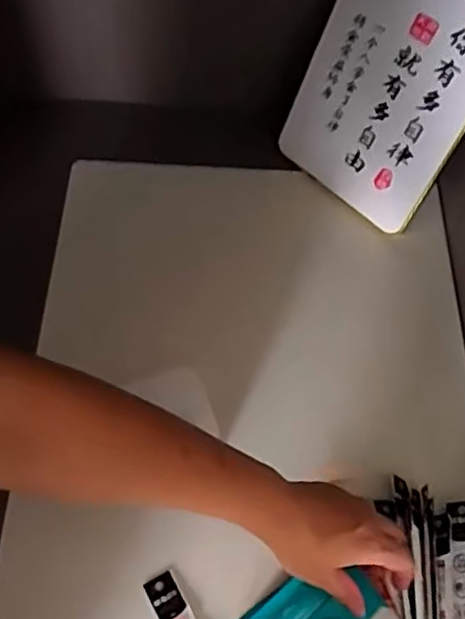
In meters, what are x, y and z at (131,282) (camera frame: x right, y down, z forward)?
(-0.139, -0.037, 0.890)

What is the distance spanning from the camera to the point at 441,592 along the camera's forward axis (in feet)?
1.785

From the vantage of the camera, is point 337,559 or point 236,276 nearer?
point 337,559

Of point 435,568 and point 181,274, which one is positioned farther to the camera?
point 181,274

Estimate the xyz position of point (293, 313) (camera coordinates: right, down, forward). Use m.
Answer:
(0.080, 0.005, 0.847)

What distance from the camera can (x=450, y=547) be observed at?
1.830ft

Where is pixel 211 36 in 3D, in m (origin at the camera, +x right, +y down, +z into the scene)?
(-0.026, -0.329, 0.803)

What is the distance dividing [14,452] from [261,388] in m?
0.530

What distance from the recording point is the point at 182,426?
1.397ft

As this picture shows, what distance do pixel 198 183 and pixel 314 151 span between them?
0.147 meters

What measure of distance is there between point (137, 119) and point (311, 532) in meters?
0.663

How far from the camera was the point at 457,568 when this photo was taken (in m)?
0.547

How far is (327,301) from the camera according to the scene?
83.6cm

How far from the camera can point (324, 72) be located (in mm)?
725

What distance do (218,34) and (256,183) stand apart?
0.592 ft

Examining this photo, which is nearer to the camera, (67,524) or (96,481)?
(96,481)

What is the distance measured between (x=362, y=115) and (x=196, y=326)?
359mm

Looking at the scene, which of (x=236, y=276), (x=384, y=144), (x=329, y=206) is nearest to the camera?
(x=384, y=144)

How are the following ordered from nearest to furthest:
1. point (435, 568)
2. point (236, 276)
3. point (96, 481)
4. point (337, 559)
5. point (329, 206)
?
point (96, 481)
point (337, 559)
point (435, 568)
point (329, 206)
point (236, 276)

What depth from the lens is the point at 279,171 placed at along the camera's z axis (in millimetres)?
810

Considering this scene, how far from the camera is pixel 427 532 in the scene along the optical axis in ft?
1.865

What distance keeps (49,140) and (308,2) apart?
0.413m

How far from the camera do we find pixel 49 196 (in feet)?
3.388
